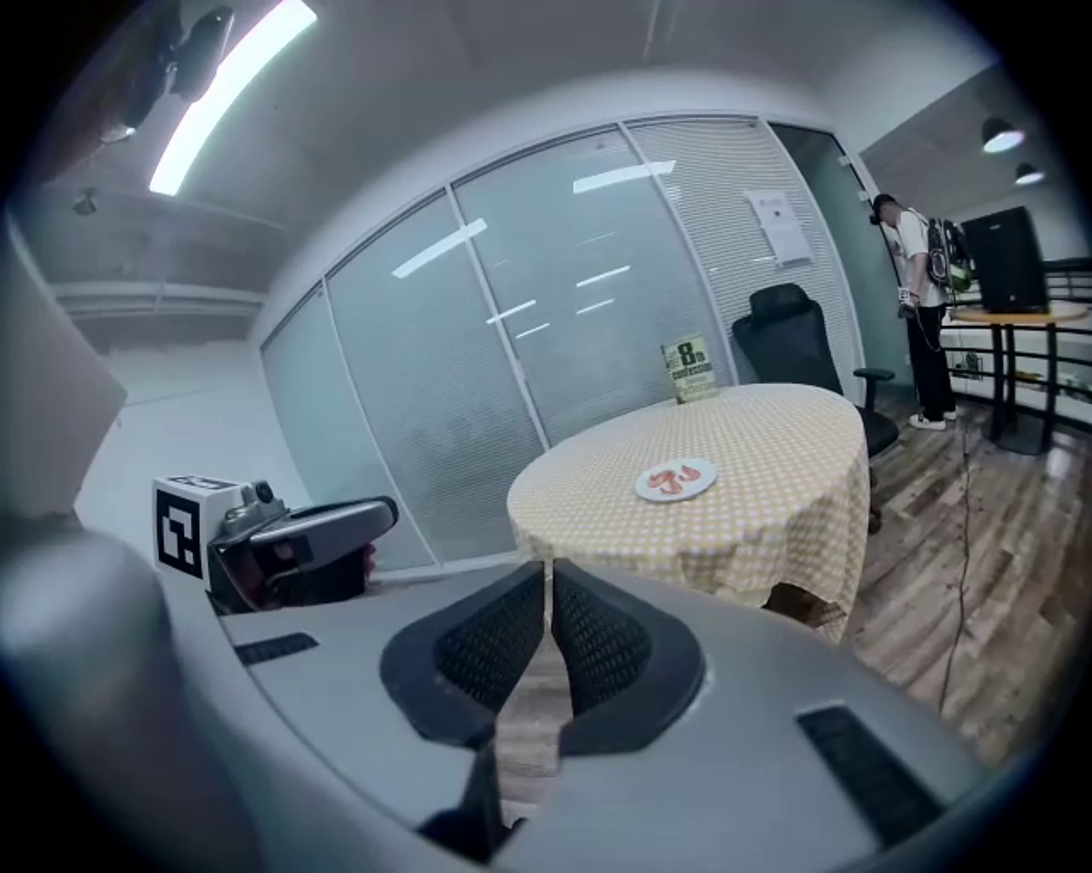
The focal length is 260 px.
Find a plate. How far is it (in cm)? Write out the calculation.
Location: (674, 481)
Edge pixels: (634, 488), (715, 472)
Size in the image = sqrt((715 - 634)**2 + (488 - 472)**2) = 83 px
Actual size ~ 14.9 cm
Distance from the camera = focal length * actual size / size in the image = 260 * 14.9 / 83 = 46.7 cm
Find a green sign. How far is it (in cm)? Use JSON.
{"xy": [686, 369], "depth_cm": 91.2}
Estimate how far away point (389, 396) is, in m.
1.45
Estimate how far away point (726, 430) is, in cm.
56.1
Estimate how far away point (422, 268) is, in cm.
125.4
